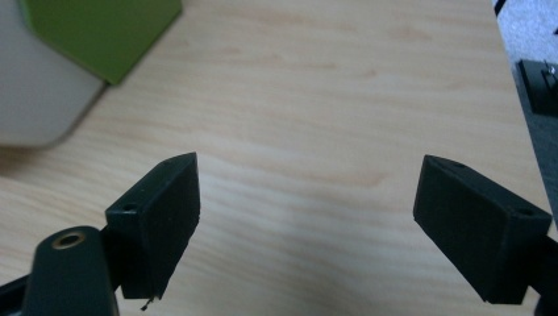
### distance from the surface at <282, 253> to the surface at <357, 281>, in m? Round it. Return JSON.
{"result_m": 0.04}

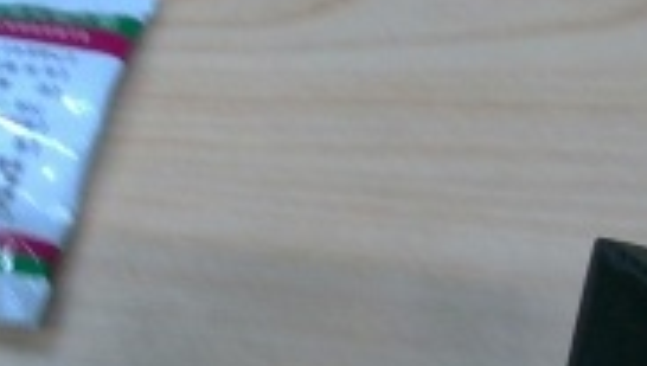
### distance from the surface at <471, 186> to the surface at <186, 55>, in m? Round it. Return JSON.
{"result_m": 0.06}

